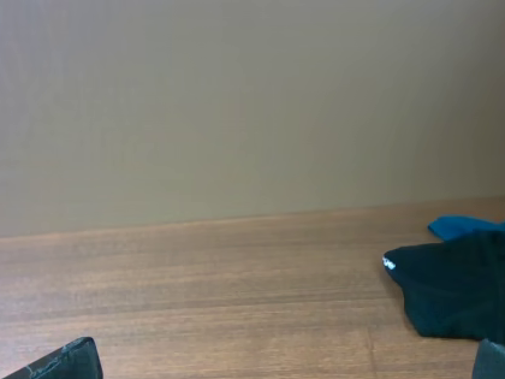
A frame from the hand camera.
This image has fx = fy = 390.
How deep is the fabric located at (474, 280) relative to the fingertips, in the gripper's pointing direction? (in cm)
approximately 26.3cm
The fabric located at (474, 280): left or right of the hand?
right
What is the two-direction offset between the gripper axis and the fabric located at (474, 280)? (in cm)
18.1cm to the right; 15.5cm down
